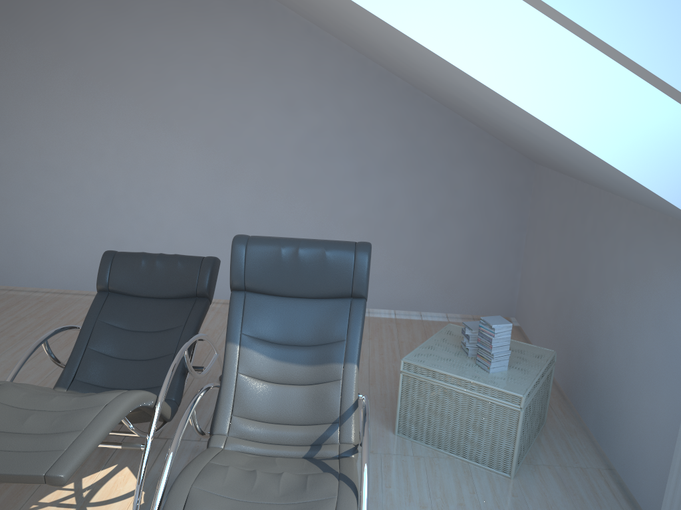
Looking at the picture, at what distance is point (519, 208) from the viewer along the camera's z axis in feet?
17.5

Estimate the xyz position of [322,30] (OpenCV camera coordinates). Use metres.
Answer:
(-0.15, -1.91, 5.01)

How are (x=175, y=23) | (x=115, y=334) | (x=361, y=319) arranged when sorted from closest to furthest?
(x=361, y=319) < (x=115, y=334) < (x=175, y=23)

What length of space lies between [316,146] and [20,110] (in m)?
2.68

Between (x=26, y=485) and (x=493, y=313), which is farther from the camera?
(x=493, y=313)

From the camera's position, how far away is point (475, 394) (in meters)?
3.28

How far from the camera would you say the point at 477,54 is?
2289 mm

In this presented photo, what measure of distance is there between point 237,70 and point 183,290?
233cm

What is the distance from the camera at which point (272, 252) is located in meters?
3.07

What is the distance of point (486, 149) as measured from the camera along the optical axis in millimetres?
5207

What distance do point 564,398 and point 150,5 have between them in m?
4.57

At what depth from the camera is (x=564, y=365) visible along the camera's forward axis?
4214 millimetres

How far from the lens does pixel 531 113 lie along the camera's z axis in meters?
2.34

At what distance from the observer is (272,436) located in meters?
2.81

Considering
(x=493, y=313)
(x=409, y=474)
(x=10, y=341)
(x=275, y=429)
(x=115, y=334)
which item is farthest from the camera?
(x=493, y=313)

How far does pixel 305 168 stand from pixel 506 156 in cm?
179

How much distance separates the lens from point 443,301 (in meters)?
5.59

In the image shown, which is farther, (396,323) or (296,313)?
(396,323)

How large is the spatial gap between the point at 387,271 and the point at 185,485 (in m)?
3.54

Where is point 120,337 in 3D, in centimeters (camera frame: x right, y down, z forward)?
(-130, 49, 349)

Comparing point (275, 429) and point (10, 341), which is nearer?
point (275, 429)

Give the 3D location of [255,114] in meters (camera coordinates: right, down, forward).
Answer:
(-0.76, -1.24, 5.22)

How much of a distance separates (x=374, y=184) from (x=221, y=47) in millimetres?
1782
